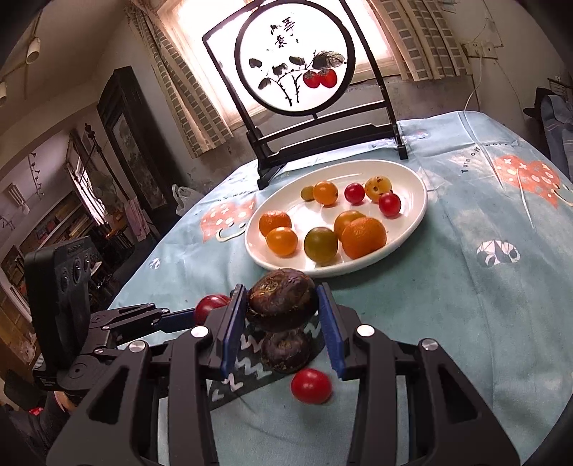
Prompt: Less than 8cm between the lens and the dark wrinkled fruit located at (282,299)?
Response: No

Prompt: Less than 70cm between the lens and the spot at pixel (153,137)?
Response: No

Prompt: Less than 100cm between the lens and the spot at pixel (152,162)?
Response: No

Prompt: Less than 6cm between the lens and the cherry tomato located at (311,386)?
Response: No

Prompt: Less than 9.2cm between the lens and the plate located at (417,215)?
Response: No

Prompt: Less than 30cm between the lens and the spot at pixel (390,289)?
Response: Yes

